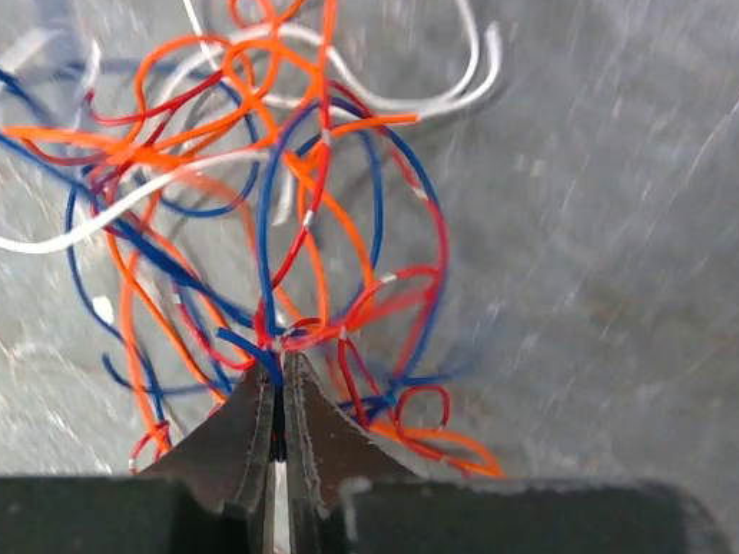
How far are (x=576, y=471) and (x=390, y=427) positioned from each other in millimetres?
51

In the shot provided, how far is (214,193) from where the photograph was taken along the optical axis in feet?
0.560

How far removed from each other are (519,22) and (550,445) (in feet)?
0.361

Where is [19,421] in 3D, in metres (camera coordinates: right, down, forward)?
(-0.113, 0.047, 0.185)

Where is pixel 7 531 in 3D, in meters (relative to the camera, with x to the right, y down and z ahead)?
(-0.019, 0.013, 0.030)

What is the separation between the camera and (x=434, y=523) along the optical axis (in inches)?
1.29

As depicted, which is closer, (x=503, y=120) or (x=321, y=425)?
(x=321, y=425)

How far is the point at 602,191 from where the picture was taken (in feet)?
0.538

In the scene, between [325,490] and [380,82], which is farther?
[380,82]

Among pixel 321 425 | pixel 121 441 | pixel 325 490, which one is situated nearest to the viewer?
pixel 325 490

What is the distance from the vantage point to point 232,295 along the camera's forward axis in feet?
0.572

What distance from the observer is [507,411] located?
0.567 feet

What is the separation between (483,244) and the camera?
168 mm

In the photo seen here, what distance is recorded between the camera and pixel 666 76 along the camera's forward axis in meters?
0.160

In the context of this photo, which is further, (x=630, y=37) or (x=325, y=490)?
(x=630, y=37)

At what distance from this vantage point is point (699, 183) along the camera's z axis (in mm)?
162

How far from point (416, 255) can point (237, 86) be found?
0.067m

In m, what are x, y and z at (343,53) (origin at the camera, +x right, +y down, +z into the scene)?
(-0.007, -0.058, 0.164)

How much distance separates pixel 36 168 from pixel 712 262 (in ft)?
0.608

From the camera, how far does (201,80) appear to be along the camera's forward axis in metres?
0.167

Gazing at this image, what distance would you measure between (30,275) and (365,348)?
10.5cm

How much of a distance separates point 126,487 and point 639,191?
157mm

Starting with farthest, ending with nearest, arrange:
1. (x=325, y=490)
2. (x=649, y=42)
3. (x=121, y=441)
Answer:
(x=121, y=441)
(x=649, y=42)
(x=325, y=490)
